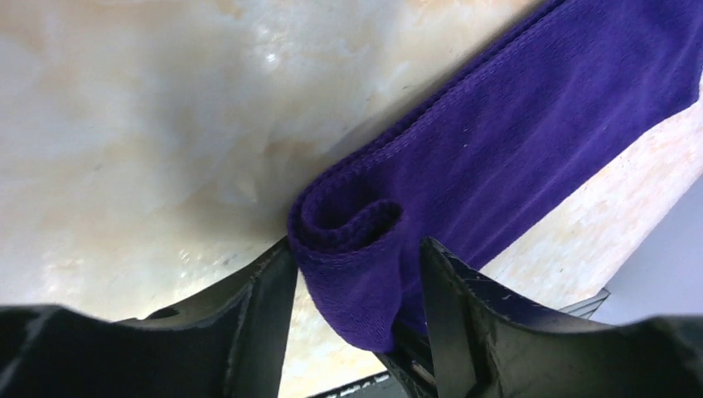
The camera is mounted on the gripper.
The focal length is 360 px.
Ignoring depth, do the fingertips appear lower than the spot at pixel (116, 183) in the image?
Yes
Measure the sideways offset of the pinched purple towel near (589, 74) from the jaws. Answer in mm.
Right: 121 mm
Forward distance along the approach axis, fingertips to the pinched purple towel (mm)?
Approximately 87 mm
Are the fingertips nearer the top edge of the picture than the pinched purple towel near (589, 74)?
No
